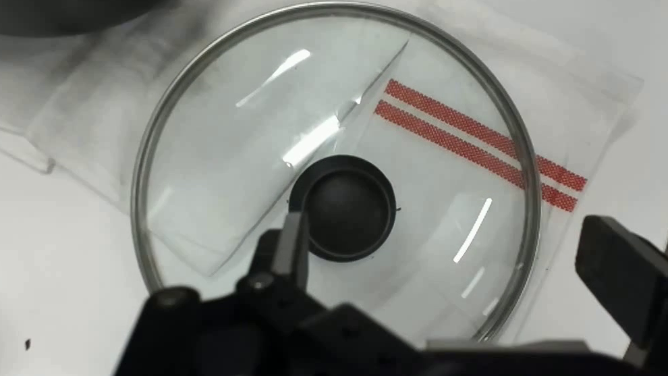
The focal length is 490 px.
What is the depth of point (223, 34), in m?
0.302
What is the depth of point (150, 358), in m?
0.090
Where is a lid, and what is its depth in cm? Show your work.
Pixel: (337, 115)
Endpoints: (148, 125), (539, 203)
Size in the image = √((539 − 148)² + (203 − 125)²) = 399 px
Actual size ≈ 24.7 cm
Distance from the camera = focal length × actual size / size in the image = 490 × 24.7 / 399 = 30.3 cm
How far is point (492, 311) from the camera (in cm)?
31.6
